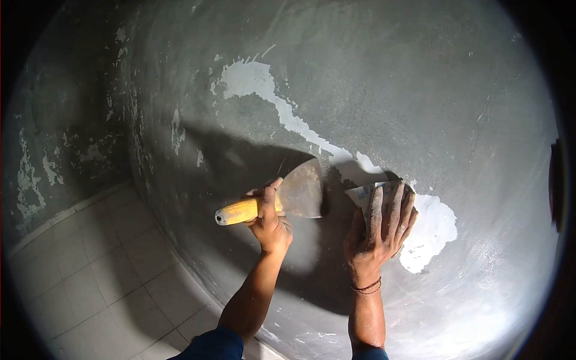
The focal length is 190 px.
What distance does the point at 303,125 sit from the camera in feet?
0.910

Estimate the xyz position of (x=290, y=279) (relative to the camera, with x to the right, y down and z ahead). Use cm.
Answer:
(2.6, 24.9, 44.6)

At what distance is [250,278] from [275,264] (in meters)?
0.057

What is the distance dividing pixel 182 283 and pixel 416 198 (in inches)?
56.56

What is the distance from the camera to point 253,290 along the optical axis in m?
0.280

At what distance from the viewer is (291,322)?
0.561 m

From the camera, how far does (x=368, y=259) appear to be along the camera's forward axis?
0.224 meters

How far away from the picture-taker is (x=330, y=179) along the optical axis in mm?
282

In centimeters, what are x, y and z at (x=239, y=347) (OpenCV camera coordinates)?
(-7.5, 29.6, 23.5)

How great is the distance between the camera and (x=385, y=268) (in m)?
0.273

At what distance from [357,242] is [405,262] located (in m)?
0.120

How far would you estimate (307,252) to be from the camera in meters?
0.374

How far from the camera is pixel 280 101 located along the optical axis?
0.284 metres

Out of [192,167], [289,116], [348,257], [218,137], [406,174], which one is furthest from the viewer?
[192,167]

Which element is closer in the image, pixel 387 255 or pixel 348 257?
pixel 387 255

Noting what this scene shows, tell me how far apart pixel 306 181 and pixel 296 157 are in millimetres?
49

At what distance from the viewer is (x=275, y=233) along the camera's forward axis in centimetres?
27.3

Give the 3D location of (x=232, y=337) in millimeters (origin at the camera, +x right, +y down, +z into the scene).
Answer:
(-87, 275, 242)

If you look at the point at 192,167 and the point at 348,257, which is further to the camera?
the point at 192,167

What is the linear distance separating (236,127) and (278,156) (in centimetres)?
11.3

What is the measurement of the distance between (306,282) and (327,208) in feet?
0.768

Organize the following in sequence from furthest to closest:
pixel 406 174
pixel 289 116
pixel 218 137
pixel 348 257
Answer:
1. pixel 218 137
2. pixel 289 116
3. pixel 348 257
4. pixel 406 174
